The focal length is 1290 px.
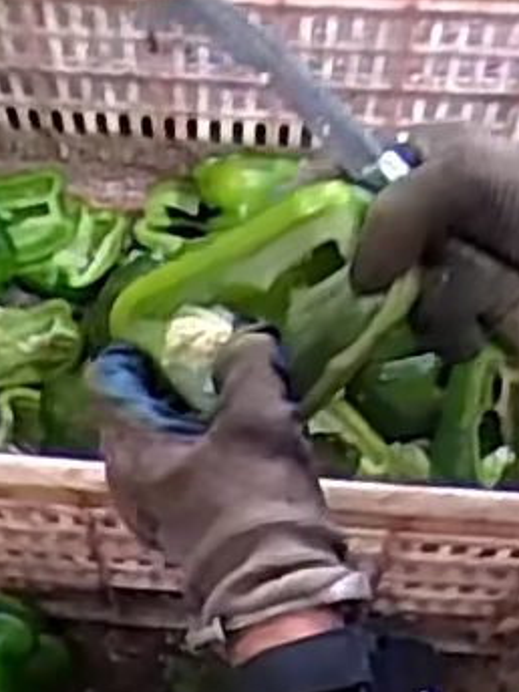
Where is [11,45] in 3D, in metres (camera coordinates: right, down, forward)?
(-0.163, -0.197, 0.844)

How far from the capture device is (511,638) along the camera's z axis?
87.1 cm

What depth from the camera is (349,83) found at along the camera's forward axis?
0.875 m

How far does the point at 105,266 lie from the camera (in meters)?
0.961

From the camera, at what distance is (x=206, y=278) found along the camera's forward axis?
51.0 centimetres

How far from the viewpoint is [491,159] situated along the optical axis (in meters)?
0.482

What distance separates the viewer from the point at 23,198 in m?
0.969

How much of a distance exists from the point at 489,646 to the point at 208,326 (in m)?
0.462

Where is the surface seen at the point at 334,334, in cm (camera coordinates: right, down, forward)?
(2.9, -0.4, 51.2)

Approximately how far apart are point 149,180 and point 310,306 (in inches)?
18.96

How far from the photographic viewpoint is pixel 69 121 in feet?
3.030

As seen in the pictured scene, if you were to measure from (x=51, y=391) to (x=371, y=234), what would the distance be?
38.4cm

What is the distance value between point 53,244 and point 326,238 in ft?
1.617

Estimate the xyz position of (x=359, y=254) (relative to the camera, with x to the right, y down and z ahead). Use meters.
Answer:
(0.038, -0.035, 0.496)

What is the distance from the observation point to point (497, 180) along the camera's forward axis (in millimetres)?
482

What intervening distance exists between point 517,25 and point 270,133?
0.630 feet

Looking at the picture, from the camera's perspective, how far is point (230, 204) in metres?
0.895
